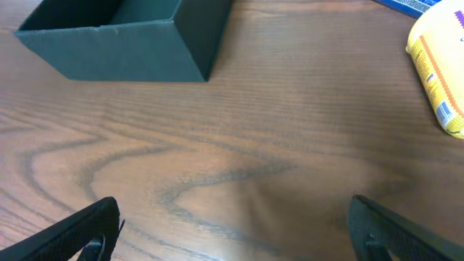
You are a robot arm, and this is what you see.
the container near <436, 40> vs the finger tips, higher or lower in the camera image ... Higher
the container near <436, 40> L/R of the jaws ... Right
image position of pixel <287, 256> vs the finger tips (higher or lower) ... Lower
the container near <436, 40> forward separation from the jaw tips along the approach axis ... 10.3cm
